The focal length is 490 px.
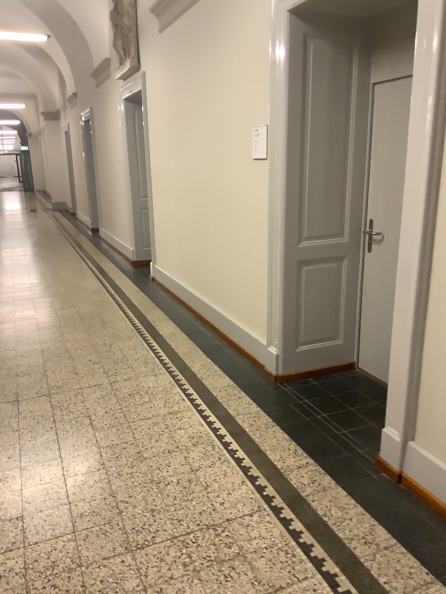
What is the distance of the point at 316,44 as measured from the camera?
299cm

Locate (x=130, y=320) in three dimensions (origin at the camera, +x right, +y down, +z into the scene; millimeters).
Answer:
(-889, 288, 4758)

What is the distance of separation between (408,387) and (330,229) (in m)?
1.40

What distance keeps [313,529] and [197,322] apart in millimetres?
2858

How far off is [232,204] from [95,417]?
1.94 m

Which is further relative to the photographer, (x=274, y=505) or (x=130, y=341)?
(x=130, y=341)

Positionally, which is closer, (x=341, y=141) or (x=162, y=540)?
(x=162, y=540)

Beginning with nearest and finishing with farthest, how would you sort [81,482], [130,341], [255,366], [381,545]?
[381,545] → [81,482] → [255,366] → [130,341]

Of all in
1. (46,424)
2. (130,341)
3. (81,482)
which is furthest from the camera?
(130,341)

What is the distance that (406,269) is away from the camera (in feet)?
7.04

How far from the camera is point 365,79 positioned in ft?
10.2

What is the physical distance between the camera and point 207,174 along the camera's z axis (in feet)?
14.4

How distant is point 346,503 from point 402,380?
61cm

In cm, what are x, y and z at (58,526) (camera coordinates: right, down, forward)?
(-70, 101, 210)

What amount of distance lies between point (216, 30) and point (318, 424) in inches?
121

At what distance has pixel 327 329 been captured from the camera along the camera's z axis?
3562mm

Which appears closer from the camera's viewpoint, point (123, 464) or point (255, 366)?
point (123, 464)

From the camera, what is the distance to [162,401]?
10.5 feet

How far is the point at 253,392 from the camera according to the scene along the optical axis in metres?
3.32

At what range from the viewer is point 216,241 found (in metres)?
4.36

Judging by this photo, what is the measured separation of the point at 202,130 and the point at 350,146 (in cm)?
161

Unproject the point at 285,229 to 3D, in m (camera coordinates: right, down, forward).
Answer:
(0.41, -0.40, 3.20)

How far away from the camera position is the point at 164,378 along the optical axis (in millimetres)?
3549
